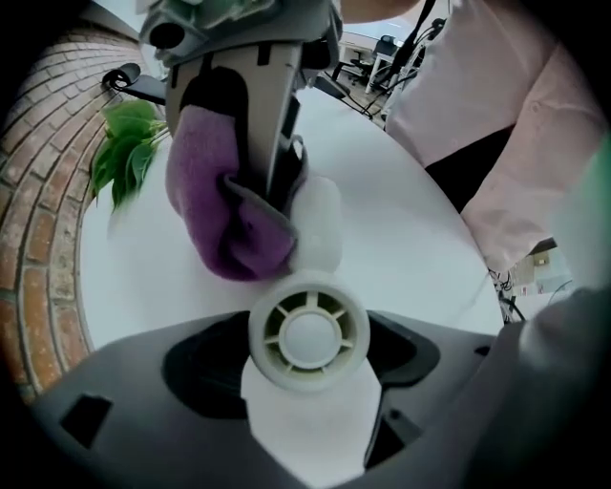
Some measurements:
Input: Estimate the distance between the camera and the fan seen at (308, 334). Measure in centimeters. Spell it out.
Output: Eight centimetres
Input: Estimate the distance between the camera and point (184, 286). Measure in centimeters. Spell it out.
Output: Eleven centimetres
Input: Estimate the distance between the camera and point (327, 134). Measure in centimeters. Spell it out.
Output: Seventeen centimetres
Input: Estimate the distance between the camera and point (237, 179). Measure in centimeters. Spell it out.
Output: Seven centimetres
